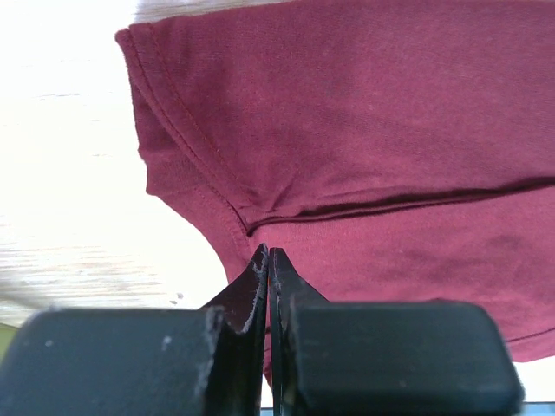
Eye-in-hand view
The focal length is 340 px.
How much do the fingers need to go left or right to get in line with the maroon cloth near x=367, y=138? [millimeters] -> Right: 39 mm
Forward distance along the tool axis, fingertips to the maroon cloth near x=367, y=138? [millimeters] -> Roughly 27 mm
